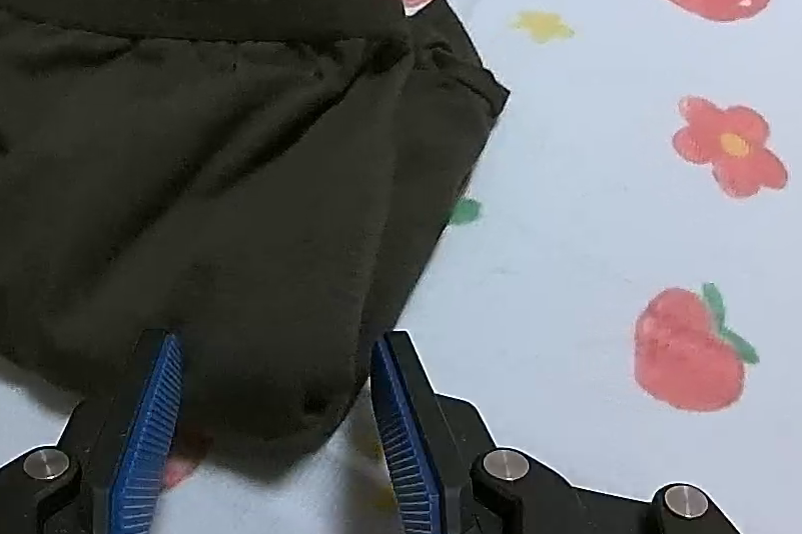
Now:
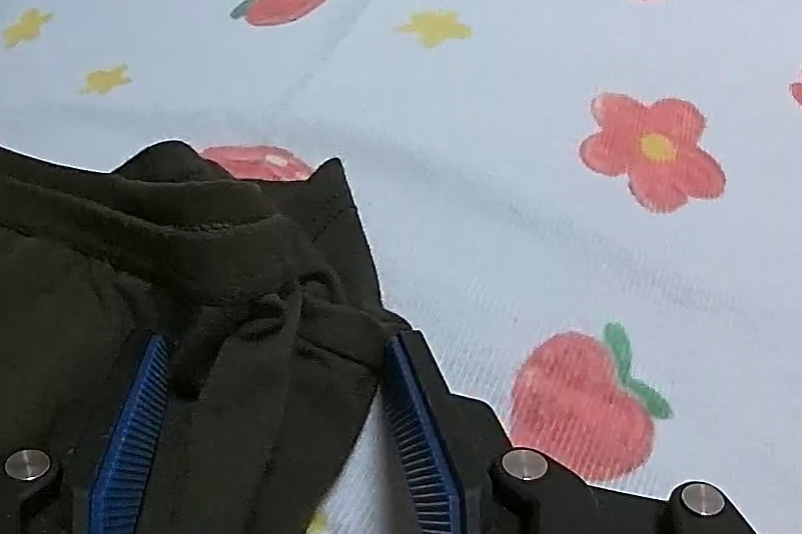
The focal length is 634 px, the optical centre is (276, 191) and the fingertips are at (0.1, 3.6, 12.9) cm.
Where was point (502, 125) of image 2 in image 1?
[606, 113]
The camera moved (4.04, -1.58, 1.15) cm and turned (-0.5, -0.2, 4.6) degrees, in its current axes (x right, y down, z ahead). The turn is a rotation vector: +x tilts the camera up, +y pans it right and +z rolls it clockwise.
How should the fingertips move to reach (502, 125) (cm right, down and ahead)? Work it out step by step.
Same point in image 1: (606, 113)
Lens distortion: too large to triangulate
Estimated depth ≈ 16.9 cm
Right of the camera ≈ 6.3 cm
Down from the camera ≈ -1.9 cm
Offset = (right, down, depth) - fingertips = (6.3, -1.9, 16.9) - (0.1, 3.6, 12.9) = (6.2, -5.5, 4.0) cm
If I closed now, would that point be between the fingertips? no
